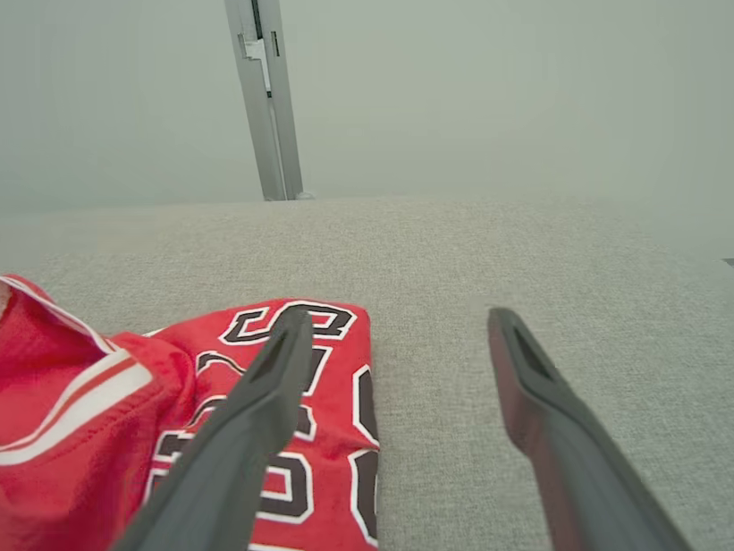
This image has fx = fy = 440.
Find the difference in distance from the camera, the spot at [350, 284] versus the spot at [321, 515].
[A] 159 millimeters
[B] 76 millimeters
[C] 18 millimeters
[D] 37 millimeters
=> [A]
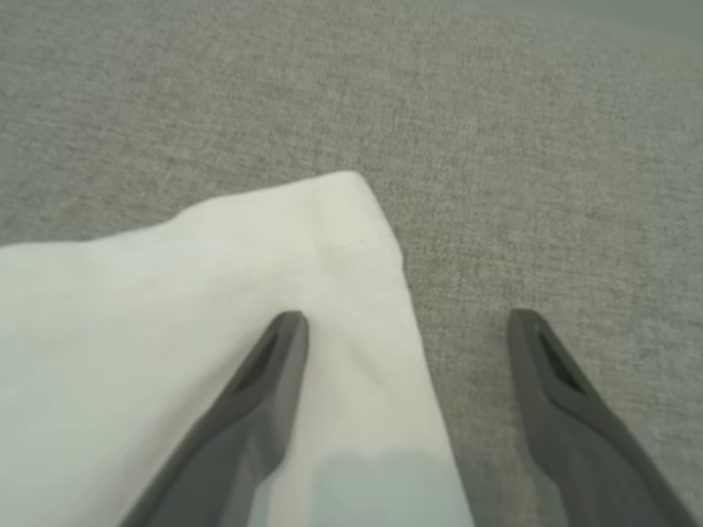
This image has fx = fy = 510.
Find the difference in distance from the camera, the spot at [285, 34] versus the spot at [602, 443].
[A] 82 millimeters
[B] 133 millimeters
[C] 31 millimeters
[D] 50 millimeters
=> [A]
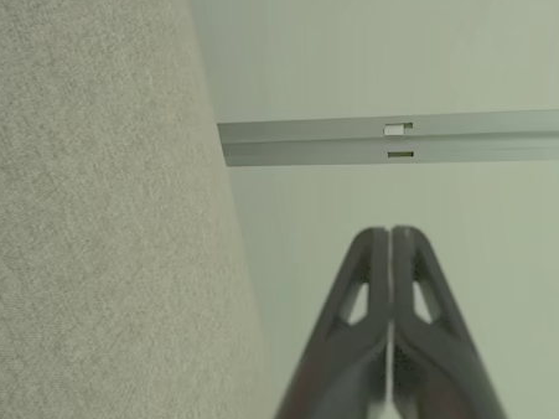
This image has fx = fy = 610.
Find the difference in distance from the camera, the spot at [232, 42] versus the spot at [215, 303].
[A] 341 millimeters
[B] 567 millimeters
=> [A]
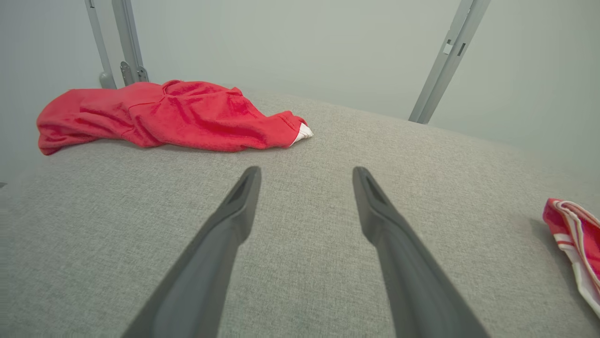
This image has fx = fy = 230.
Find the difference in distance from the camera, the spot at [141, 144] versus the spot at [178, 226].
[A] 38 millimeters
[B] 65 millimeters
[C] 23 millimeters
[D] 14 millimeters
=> [B]
